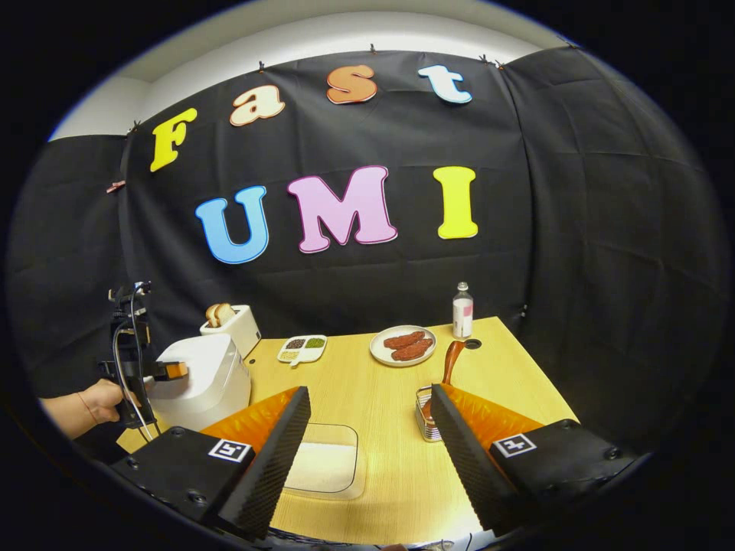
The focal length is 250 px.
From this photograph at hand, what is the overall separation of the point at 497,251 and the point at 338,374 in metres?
0.768

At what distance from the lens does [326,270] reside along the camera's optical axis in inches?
34.88

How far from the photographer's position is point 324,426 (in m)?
0.423

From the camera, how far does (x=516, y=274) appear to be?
892mm

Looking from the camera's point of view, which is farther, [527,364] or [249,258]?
[249,258]

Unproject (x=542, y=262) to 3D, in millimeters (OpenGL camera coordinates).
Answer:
(714, 63, -813)

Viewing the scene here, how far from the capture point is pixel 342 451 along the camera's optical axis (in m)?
0.345

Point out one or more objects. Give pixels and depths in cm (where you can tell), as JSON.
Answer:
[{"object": "wire chopstick holder", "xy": [424, 413]}, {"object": "wooden table", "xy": [366, 367], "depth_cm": 63.4}, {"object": "cooker", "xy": [205, 379], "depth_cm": 36.7}, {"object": "wooden spoon", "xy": [449, 363], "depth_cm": 40.5}, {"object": "small bottle", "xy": [462, 311], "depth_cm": 65.7}]

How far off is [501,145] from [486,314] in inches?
32.12

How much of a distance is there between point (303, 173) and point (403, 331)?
713 mm

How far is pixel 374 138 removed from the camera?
29.94 inches

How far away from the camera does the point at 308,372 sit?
0.642 metres

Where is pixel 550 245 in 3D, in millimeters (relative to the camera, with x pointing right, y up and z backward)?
(717, 140, -760)

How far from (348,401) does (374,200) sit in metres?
0.713

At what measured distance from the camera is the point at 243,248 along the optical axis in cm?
85.5

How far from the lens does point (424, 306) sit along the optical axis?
92.7cm

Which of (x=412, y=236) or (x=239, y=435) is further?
(x=412, y=236)

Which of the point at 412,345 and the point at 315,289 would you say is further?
the point at 315,289
